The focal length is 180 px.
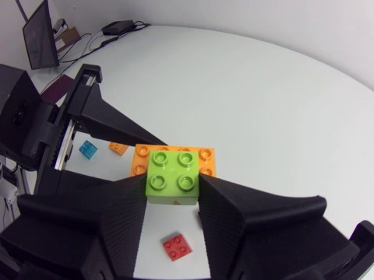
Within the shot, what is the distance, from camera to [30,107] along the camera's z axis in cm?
8.2

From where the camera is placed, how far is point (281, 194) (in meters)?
0.249

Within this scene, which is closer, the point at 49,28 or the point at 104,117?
the point at 104,117

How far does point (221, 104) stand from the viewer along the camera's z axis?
382 mm

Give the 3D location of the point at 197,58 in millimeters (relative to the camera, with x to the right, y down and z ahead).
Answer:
(36, -254, 515)

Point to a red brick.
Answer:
[177, 246]

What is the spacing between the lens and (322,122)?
306mm

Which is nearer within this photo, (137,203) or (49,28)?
(137,203)

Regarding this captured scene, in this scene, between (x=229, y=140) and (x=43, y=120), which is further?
(x=229, y=140)

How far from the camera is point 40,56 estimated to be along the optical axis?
70.0cm

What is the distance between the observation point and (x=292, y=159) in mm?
278

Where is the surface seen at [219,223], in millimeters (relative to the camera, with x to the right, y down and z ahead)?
(14, 34, 66)

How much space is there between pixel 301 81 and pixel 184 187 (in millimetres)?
456

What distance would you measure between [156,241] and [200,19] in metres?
0.804

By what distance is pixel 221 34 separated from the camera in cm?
60.5

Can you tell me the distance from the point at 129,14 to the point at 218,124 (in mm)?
1018

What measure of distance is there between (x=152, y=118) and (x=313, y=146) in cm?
34.5

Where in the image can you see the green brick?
[174,179]

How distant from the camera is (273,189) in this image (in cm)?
25.7
